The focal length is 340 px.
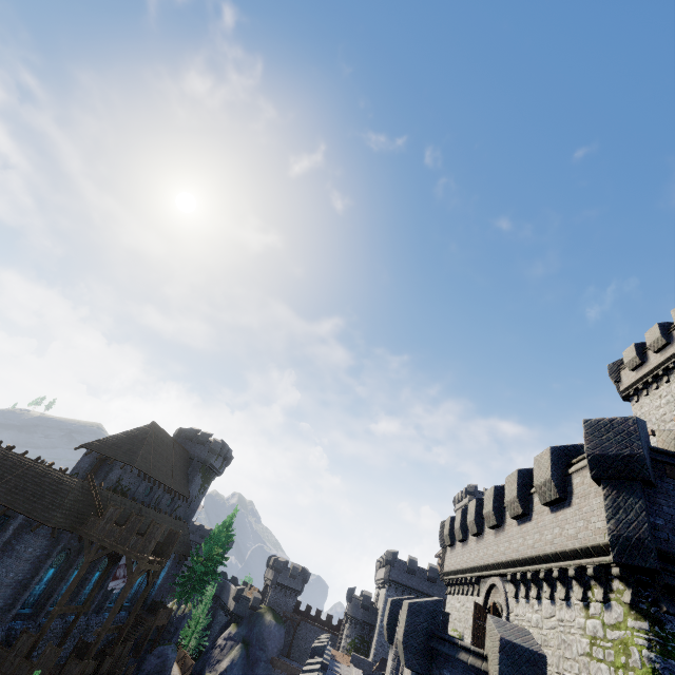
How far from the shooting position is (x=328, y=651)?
35031mm

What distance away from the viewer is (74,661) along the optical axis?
2138cm

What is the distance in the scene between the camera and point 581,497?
428 inches

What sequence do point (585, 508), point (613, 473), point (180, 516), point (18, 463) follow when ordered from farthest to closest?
point (180, 516) > point (18, 463) > point (585, 508) > point (613, 473)

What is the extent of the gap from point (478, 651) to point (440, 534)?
1661cm

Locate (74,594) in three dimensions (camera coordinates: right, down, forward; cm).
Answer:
(-2198, 2145, 2819)

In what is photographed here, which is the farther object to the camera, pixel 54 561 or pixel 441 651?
pixel 54 561

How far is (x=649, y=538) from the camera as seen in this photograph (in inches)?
328

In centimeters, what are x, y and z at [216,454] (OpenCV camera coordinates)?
(-1827, 1763, 5106)

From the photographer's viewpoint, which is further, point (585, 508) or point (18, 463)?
point (18, 463)

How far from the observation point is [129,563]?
24.4m

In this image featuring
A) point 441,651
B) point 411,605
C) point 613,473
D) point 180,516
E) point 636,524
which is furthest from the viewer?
point 180,516

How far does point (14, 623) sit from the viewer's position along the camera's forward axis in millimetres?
23453

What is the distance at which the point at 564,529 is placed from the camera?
37.1 feet

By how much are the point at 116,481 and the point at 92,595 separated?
1092 cm

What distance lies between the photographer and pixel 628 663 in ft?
26.6

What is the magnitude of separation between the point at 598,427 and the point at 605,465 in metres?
1.14

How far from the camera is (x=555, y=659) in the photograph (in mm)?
10711

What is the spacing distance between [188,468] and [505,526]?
45904 millimetres

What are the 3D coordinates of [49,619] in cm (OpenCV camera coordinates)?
(-1940, 1898, 2270)

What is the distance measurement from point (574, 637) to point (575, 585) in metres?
1.34

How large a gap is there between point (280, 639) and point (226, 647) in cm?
801
